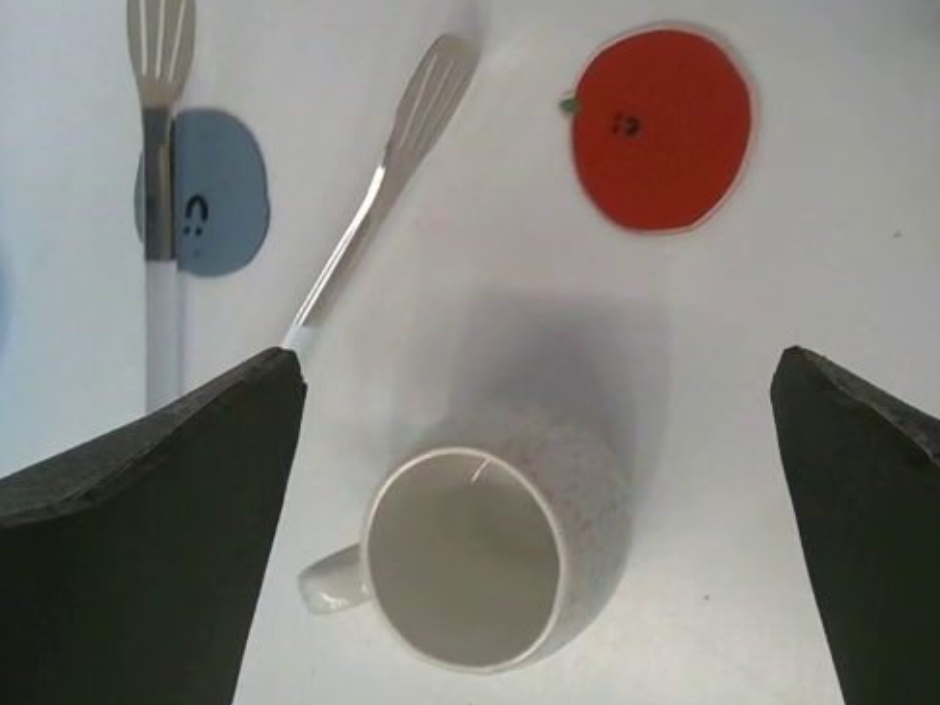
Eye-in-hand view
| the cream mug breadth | 85 millimeters |
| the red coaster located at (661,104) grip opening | 77 millimeters |
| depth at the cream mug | 350 millimeters |
